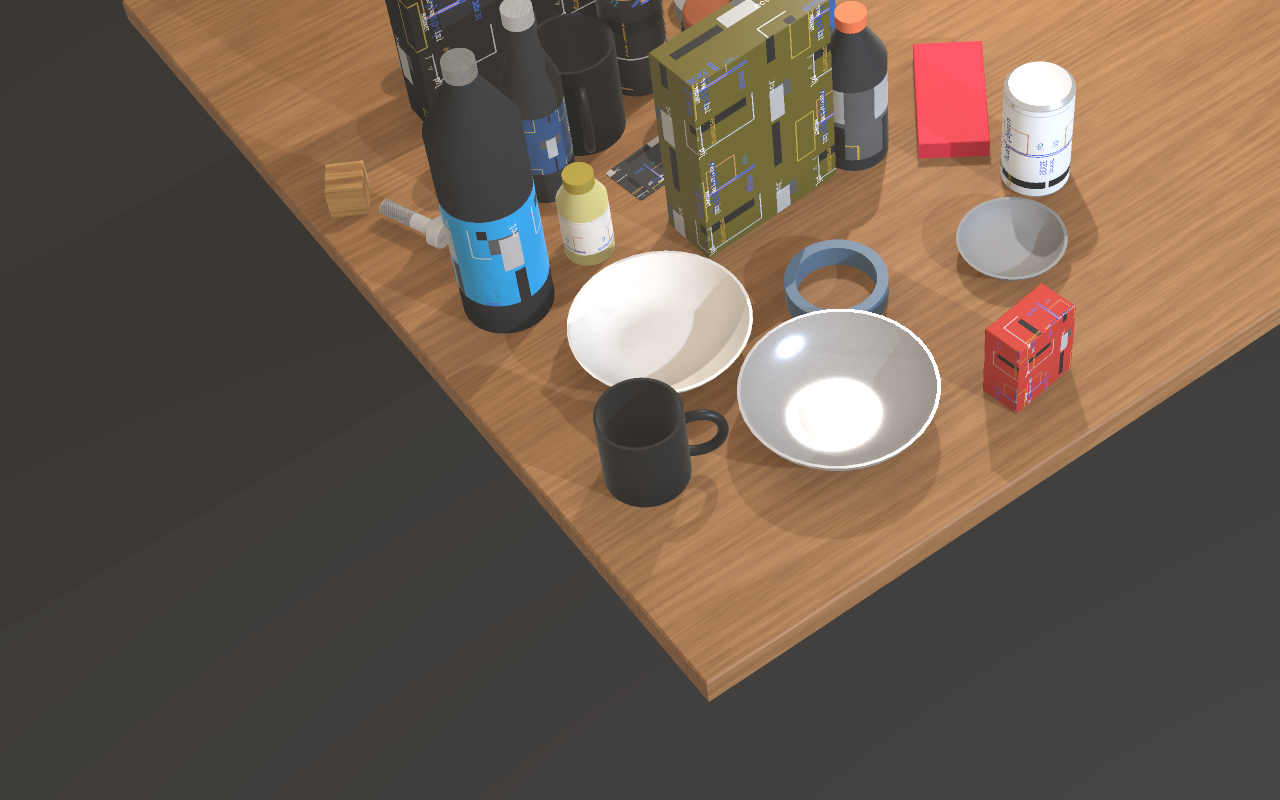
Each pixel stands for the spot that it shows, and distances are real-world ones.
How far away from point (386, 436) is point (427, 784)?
0.506 metres

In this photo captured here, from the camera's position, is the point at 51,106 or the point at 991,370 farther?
the point at 51,106

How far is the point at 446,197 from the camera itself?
6.622ft

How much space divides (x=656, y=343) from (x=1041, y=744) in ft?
2.453

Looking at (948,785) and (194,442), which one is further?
(194,442)

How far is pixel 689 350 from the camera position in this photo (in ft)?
6.925

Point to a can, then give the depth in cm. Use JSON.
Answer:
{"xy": [1037, 128], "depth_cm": 211.5}

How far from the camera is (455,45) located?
2.248 metres

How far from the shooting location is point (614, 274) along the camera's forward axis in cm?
214.3

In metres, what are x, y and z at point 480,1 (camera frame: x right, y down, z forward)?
(-0.156, -0.389, 2.229)

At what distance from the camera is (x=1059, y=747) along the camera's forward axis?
2542 mm

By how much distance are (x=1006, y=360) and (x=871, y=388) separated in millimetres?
134

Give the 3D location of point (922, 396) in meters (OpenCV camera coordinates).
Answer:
(0.251, -0.003, 2.031)

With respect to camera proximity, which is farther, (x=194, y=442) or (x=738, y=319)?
(x=194, y=442)

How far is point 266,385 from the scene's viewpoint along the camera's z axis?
2973mm

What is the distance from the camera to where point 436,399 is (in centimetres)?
293.1

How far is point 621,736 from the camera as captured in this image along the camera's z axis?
2.603m

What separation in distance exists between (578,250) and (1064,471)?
33.70 inches
